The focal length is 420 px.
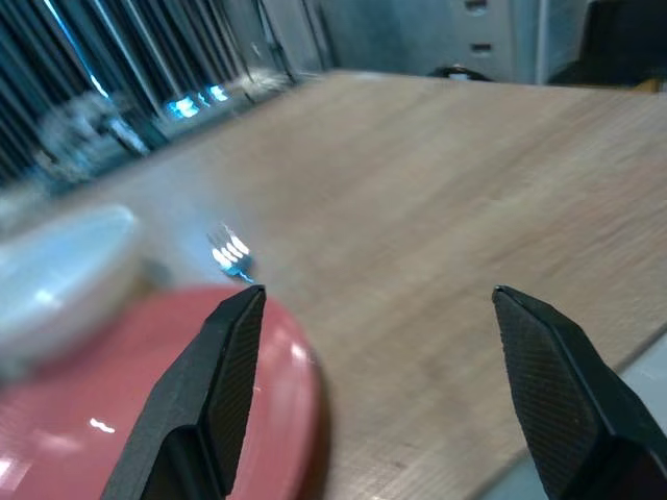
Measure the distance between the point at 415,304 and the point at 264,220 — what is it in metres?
0.190

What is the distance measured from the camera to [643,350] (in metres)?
0.162

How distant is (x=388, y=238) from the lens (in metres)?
0.283

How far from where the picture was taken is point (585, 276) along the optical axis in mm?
199

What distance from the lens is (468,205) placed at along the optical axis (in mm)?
280

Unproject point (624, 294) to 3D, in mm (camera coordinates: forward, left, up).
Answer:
(183, -127, -21)

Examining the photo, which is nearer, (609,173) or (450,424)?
(450,424)

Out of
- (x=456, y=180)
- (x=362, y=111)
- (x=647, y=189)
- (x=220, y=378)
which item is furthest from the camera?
(x=362, y=111)

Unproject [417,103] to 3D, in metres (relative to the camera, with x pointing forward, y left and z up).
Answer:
(0.486, -0.096, 0.163)

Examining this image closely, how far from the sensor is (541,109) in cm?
35.2

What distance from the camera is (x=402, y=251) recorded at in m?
0.264

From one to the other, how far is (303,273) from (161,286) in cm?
12.5

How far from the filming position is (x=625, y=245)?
0.205m

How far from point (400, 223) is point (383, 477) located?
0.171 m

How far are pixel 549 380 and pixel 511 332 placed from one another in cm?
2.1

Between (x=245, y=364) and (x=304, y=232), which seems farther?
(x=304, y=232)

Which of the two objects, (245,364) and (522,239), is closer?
(245,364)

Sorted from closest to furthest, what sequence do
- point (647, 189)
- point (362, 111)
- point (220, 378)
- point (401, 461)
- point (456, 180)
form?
point (220, 378), point (401, 461), point (647, 189), point (456, 180), point (362, 111)

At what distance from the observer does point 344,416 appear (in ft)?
0.606

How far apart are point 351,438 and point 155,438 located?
12.7cm

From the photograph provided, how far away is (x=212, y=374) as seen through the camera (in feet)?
0.237

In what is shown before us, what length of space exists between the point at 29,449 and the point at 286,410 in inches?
6.37

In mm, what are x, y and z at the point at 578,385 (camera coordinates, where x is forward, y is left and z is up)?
(70, -41, -24)
